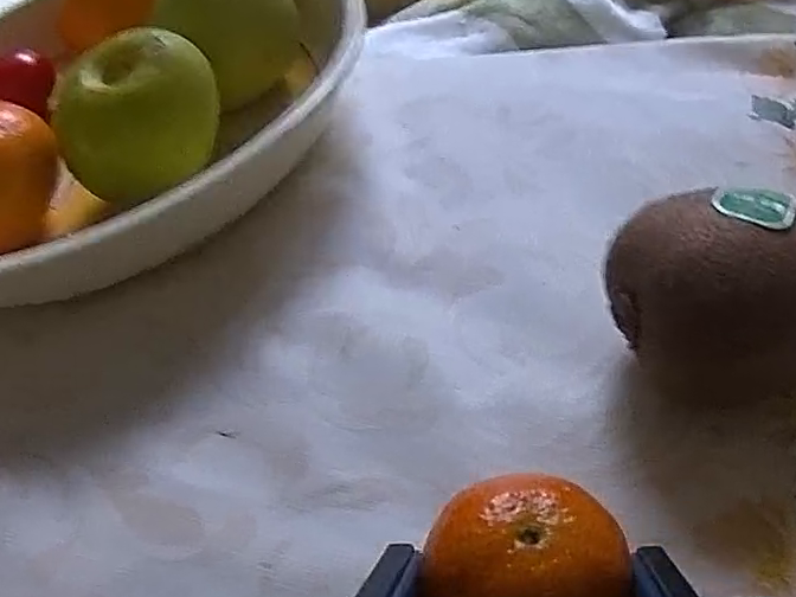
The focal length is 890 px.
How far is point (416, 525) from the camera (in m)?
0.188
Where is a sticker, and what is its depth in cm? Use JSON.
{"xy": [766, 209], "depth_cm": 18.7}
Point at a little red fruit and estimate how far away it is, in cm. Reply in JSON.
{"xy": [17, 75], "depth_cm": 28.2}
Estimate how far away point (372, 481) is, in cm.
19.5
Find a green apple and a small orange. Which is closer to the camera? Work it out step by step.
Green apple: pixel (135, 113), depth ≈ 22.2 cm
Small orange: pixel (522, 562), depth ≈ 12.3 cm
Comparison: 12.3 < 22.2
Closer to the camera: small orange
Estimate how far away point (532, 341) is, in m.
0.220
